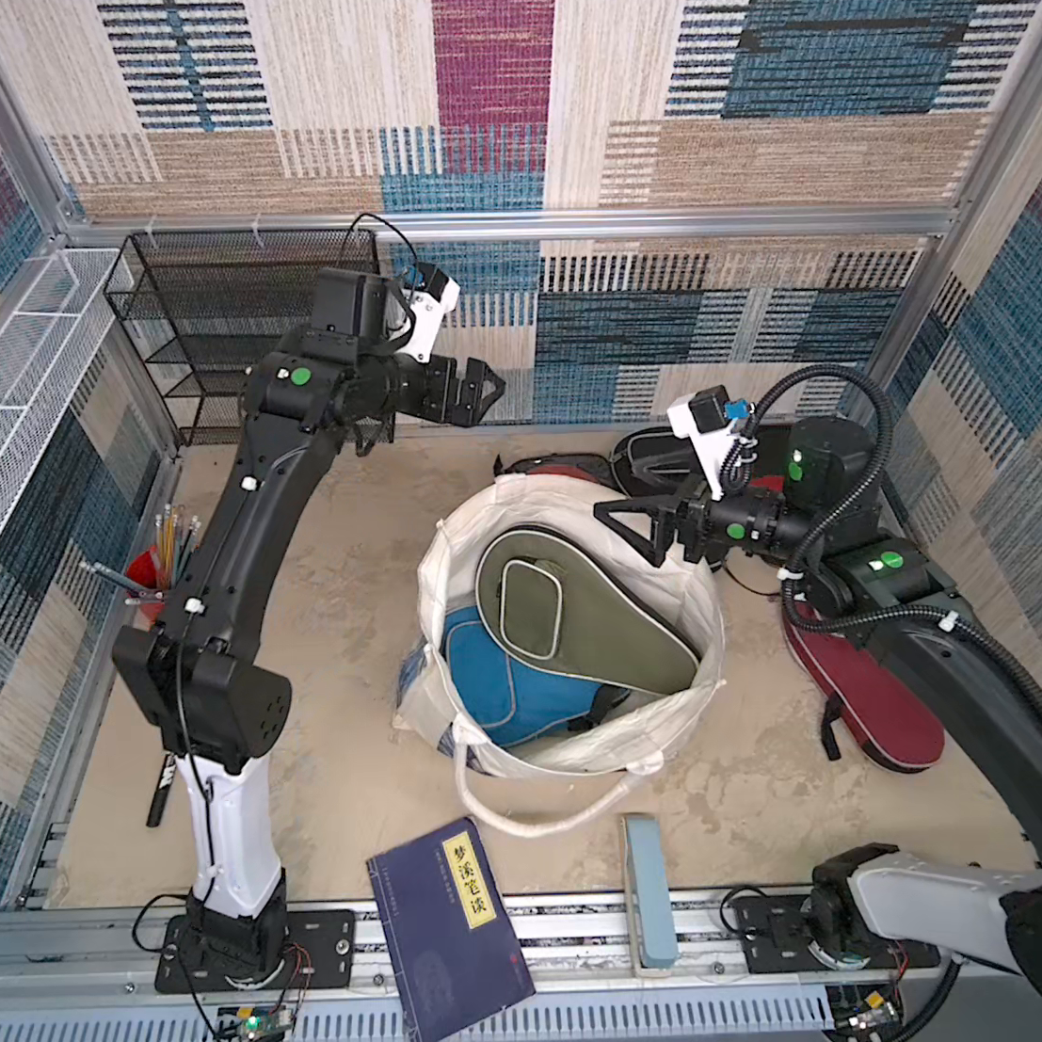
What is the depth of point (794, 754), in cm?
88.0
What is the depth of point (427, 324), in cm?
69.7
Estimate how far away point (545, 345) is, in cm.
114.7
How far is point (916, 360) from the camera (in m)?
1.10
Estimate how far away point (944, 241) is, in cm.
97.5
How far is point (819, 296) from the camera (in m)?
1.09
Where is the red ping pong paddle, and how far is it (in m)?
(548, 470), 1.152 m
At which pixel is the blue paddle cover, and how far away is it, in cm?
(515, 702), 87.9 cm
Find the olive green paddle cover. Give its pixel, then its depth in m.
(551, 607), 0.832 m
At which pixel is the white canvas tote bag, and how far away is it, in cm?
(622, 543), 65.5 cm
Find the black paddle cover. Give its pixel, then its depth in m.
(652, 461), 0.722 m
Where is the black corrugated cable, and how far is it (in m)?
(954, 627), 0.498 m
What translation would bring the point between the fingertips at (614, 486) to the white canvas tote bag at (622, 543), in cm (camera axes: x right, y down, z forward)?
-0.1, 5.4, -4.9
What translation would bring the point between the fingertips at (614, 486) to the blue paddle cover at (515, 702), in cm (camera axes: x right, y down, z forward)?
-9.0, 26.3, 17.6
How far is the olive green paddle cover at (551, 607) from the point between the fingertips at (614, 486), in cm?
19.5
